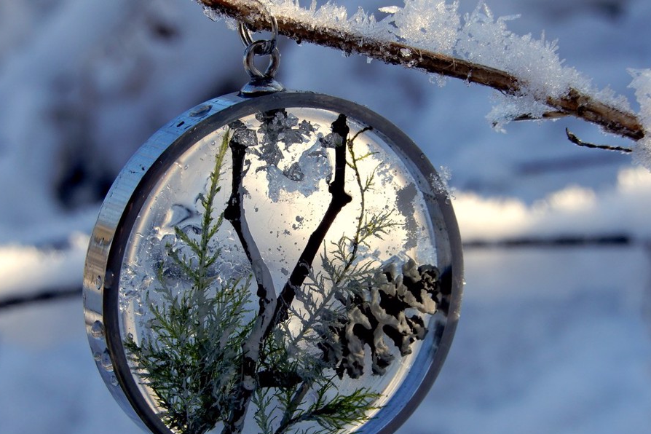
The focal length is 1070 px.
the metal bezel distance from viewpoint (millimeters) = 98
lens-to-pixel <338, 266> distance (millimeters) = 109
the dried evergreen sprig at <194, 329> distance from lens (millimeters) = 104
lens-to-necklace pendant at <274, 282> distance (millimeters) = 106
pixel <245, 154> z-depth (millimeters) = 102
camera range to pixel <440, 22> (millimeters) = 102
